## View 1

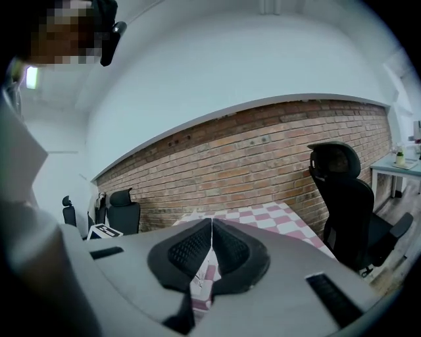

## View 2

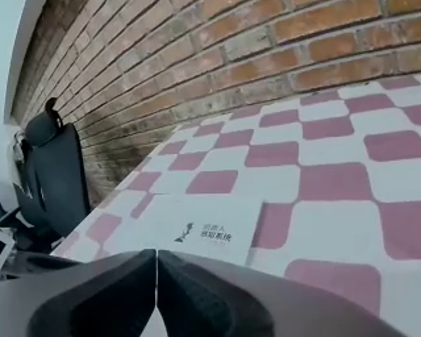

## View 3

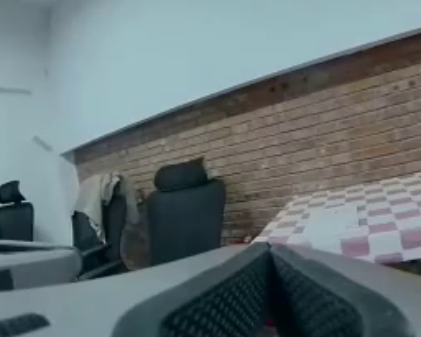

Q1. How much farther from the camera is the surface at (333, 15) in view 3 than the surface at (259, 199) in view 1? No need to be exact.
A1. 276 mm.

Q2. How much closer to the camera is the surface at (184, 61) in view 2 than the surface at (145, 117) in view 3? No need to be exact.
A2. 1220 mm.

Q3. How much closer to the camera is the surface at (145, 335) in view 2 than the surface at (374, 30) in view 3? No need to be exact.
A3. 691 mm.

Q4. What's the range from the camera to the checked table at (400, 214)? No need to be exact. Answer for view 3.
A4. 669 mm.

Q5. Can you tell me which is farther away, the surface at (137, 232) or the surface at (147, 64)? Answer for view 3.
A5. The surface at (137, 232).

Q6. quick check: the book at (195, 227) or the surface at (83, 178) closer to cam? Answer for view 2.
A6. The book at (195, 227).

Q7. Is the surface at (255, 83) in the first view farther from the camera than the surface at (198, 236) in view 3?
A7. No.

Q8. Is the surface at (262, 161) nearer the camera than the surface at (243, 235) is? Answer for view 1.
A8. No.

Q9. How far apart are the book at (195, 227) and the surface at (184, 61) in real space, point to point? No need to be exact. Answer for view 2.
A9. 448 mm.

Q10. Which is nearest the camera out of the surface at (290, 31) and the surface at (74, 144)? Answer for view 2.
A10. The surface at (290, 31).

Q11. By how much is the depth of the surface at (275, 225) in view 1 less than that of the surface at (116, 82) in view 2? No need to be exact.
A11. 239 mm.

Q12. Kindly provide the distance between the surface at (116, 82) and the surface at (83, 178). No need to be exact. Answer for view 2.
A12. 398 mm.

